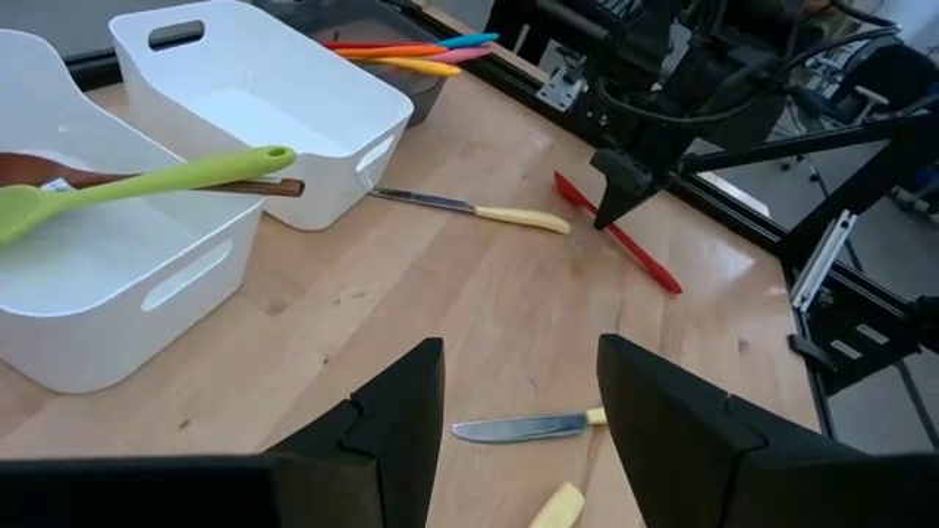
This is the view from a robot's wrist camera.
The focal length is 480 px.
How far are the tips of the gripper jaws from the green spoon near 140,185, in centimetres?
25.4 cm
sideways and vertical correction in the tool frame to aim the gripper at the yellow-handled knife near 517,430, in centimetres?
right: 1.9 cm and down: 15.6 cm
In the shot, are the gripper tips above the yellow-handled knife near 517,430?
yes
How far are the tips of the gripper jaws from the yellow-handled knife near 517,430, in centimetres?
22.9 cm
